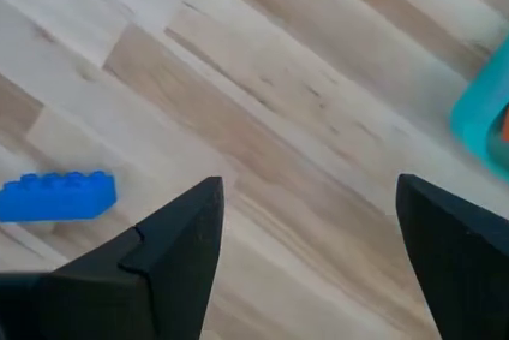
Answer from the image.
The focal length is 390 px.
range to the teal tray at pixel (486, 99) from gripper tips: 154 mm
